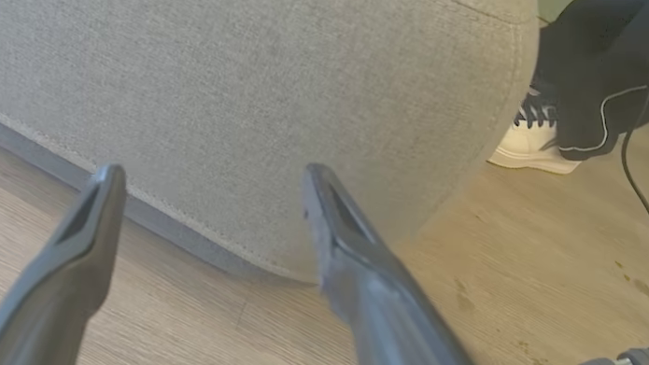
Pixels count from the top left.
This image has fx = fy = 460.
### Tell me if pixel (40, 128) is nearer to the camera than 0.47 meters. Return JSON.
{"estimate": true}

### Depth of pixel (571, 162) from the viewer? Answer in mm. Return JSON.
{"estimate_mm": 902}

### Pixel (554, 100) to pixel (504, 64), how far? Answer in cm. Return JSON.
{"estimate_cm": 64.4}

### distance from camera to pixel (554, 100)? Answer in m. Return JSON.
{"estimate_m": 0.831}

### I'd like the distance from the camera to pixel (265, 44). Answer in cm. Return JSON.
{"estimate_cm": 22.8}

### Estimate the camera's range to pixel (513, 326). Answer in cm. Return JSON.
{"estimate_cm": 63.3}

